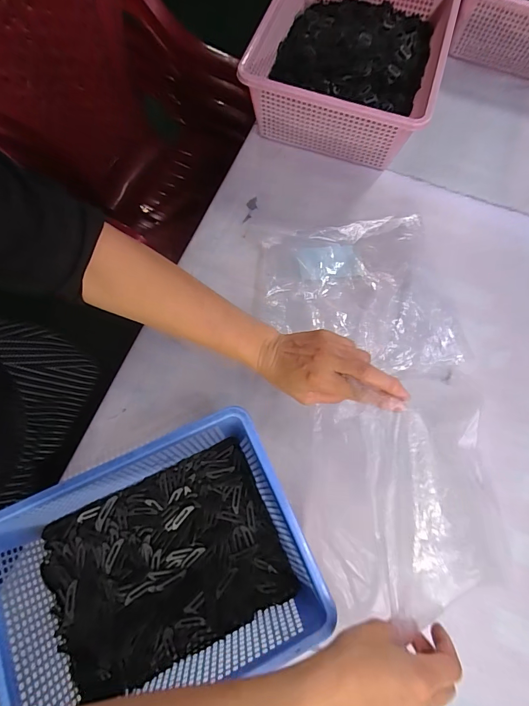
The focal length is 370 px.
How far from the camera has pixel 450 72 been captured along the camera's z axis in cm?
71.8

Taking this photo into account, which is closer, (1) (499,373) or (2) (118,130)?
(1) (499,373)

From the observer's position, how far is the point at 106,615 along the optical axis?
41.8cm

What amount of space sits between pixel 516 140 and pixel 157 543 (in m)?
0.899

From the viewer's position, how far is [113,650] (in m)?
0.407

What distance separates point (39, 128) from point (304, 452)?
0.730m

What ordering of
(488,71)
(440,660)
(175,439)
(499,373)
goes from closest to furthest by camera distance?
(440,660) < (175,439) < (499,373) < (488,71)

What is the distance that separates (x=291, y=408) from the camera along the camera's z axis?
523 millimetres

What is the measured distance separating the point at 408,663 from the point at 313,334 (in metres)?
0.283

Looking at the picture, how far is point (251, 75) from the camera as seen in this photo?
0.544 m

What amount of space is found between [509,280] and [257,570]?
56.0cm

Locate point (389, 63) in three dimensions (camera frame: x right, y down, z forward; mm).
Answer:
(219, -508, 621)

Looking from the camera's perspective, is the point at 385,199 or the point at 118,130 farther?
the point at 118,130

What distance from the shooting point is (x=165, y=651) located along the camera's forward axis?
411 mm

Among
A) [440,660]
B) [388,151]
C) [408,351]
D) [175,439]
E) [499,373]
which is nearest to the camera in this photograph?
[440,660]

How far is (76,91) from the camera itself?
0.702 m

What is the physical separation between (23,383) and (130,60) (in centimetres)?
72.0

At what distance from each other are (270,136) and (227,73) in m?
0.250

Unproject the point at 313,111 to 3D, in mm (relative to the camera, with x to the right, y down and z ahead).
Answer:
(77, -382, 565)

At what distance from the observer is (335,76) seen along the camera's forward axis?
61.6cm

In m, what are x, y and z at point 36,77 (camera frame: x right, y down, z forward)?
(-0.406, -0.490, 0.642)

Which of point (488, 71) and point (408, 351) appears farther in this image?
point (488, 71)

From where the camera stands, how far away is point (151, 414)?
1.715 feet
